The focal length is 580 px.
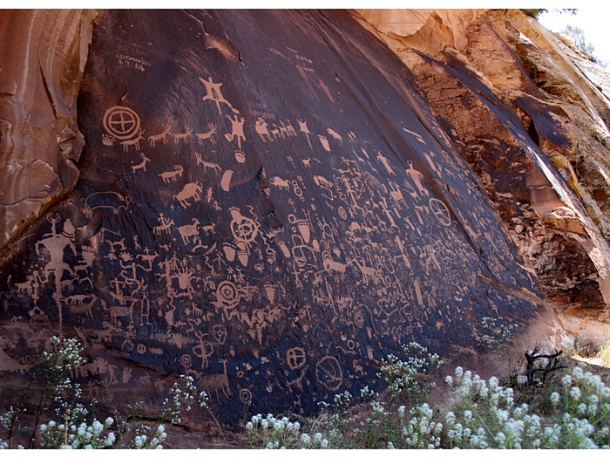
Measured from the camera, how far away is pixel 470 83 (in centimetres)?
732

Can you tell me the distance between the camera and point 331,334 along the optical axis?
3676mm

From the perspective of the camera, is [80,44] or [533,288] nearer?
[80,44]

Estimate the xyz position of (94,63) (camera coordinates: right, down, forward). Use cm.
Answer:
(-139, -109, 377)

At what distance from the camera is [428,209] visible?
512cm

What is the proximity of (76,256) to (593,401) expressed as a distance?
267 centimetres

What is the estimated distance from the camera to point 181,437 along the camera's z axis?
293cm

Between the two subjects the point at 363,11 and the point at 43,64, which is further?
the point at 363,11

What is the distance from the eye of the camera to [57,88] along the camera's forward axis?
355 centimetres

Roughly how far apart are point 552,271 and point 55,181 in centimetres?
467

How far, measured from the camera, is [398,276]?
169 inches

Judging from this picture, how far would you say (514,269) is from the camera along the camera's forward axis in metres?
5.50

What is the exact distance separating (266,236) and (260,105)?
46.1 inches

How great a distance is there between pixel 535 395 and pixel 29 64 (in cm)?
368

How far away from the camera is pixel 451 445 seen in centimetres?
267

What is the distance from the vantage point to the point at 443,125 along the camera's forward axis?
22.2 feet

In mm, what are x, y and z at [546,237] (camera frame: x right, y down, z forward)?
(2465, 89, 5929)

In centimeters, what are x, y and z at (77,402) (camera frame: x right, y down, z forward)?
(-114, 87, 286)

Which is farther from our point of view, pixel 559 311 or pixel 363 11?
pixel 363 11

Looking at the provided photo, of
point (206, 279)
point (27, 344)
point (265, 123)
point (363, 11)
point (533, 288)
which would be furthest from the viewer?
point (363, 11)

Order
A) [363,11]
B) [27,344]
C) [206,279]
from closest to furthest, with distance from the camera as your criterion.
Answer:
1. [27,344]
2. [206,279]
3. [363,11]

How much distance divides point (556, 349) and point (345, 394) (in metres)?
2.48

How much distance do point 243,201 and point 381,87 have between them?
2.83 meters
